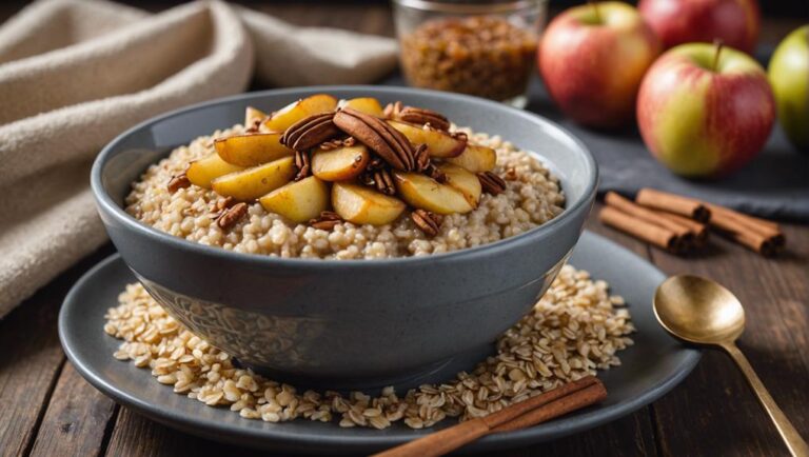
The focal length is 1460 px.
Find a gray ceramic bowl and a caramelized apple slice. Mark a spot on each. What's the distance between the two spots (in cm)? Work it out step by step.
Gray ceramic bowl: at (344, 293), depth ≈ 50.2 cm
Caramelized apple slice: at (256, 180), depth ≈ 53.9 cm
Offset across the image ≈ 5.3 cm
Depth offset = 53.9 - 50.2 = 3.7 cm
Total distance = √(offset across the image² + depth offset²) = √(5.3² + 3.7²) = 6.5 cm
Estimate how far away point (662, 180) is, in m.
0.80
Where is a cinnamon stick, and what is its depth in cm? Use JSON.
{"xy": [556, 409], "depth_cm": 52.6}
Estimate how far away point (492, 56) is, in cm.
87.7
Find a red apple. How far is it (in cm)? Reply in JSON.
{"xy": [705, 110], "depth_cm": 78.0}
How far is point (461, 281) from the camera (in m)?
0.51
